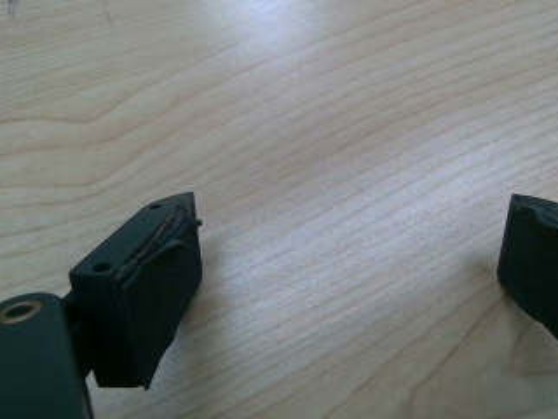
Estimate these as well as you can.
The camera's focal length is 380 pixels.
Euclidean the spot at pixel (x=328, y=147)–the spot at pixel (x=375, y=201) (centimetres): 2
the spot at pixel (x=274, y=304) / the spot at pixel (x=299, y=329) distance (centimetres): 1
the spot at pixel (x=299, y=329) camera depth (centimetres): 9
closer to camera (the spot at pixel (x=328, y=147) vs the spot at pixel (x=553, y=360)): spot at pixel (x=553, y=360)
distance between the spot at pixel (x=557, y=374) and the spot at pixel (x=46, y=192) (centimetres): 15
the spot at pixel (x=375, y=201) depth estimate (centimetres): 11
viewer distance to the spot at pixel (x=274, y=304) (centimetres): 10
